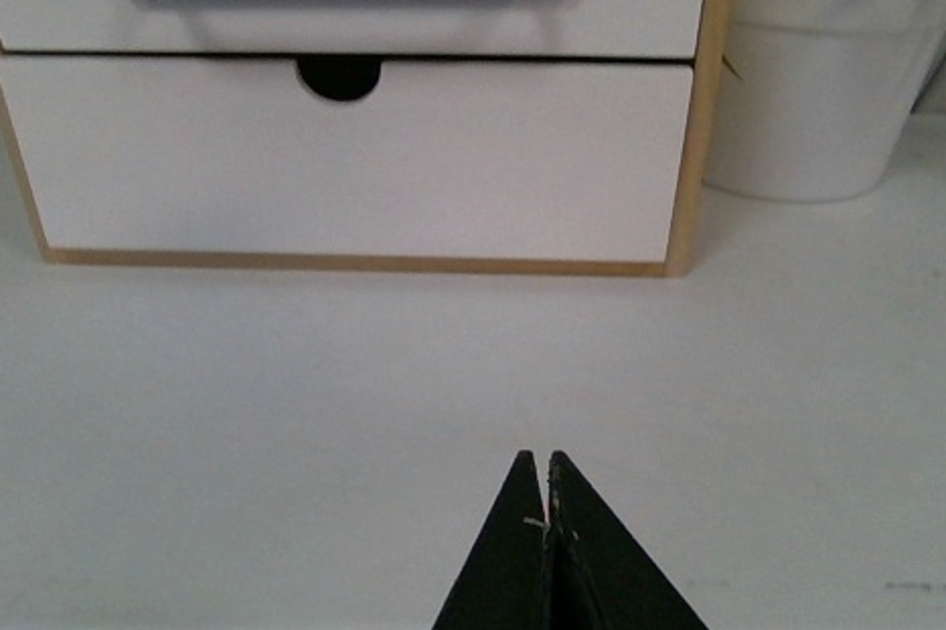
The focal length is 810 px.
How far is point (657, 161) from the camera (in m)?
0.385
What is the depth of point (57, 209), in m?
0.419
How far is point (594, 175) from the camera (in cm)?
39.1
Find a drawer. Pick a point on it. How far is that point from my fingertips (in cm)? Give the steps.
Where the fingertips would meet: at (518, 470), depth: about 10.0 cm
Drawer: at (545, 163), depth: about 38.9 cm
Forward = object depth - fingertip depth = 38.9 - 10.0 = 28.9 cm
Right of the fingertips: about 3.6 cm
Down from the fingertips: about -8.3 cm
Total distance = sqrt(forward^2 + right^2 + down^2) = sqrt(28.9^2 + 3.6^2 + (-8.3)^2) = 30.3 cm
